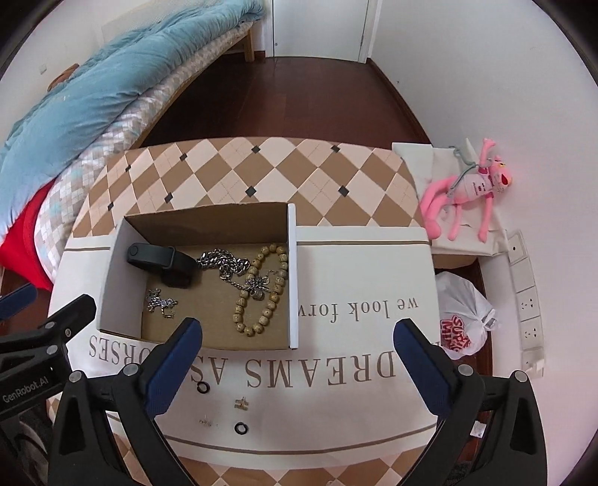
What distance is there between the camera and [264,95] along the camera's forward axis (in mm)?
1179

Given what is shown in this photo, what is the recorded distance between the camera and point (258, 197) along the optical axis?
0.930 feet

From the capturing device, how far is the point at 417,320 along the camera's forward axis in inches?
8.83

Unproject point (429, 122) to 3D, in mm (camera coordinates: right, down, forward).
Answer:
(681, -678, 894)

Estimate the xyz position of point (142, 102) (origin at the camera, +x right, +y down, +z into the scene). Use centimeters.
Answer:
(-42.6, -41.8, 42.5)

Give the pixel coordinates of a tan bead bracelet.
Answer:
(274, 298)

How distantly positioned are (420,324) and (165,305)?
0.284 m

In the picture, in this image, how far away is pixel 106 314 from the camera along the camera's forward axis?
0.152 meters

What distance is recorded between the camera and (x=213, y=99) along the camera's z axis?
3.837ft

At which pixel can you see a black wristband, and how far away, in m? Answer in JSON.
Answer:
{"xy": [161, 260], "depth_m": 0.193}

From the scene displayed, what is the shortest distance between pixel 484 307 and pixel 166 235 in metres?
0.755

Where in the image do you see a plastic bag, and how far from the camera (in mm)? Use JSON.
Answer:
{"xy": [462, 322], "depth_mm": 487}

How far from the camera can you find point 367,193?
29.2cm

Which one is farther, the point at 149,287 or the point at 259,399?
the point at 149,287

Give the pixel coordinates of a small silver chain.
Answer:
[161, 303]

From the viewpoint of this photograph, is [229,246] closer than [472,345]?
Yes

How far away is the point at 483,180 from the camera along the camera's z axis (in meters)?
0.512

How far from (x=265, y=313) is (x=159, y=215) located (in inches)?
5.65

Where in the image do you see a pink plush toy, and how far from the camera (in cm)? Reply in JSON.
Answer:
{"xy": [467, 191], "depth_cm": 55.7}

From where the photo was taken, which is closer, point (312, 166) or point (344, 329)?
point (344, 329)

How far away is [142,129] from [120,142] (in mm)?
88

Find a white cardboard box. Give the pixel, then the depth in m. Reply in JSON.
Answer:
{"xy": [293, 277], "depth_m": 0.167}

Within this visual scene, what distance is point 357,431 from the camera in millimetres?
175
